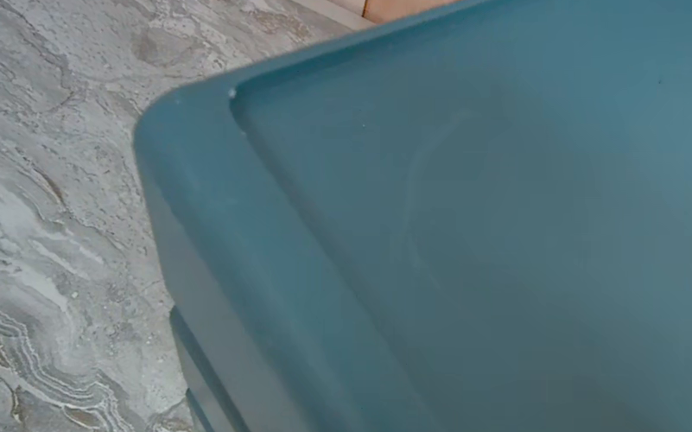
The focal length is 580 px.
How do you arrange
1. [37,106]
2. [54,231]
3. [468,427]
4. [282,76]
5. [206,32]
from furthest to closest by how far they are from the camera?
[206,32], [37,106], [54,231], [282,76], [468,427]

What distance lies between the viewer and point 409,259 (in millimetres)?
96

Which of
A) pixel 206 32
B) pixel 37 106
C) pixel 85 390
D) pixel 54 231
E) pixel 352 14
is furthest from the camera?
pixel 352 14

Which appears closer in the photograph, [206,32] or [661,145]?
[661,145]

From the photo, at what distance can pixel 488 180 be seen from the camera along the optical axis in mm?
107

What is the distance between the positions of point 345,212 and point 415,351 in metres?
0.024

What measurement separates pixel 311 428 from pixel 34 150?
1.016ft

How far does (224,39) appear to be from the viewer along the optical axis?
1.340 ft

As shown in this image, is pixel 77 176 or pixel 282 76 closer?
pixel 282 76

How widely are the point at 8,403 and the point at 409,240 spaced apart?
25.6cm

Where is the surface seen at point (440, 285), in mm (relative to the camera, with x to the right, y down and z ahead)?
(16, 11, 95)

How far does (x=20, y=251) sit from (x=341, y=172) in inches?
10.58

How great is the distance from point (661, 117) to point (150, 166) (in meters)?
0.108

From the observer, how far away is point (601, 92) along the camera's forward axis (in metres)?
0.125

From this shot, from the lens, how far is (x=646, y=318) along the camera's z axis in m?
0.100

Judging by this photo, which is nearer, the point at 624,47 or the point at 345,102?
the point at 345,102

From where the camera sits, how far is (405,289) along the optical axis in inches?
3.69

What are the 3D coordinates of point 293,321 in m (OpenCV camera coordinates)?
(-0.007, 0.015, 0.089)

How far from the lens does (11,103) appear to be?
362mm

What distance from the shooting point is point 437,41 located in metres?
0.121

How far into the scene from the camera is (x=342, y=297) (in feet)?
0.293

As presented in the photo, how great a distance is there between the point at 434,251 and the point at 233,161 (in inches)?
1.36

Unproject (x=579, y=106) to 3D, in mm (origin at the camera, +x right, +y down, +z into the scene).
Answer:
(52, -23, 122)
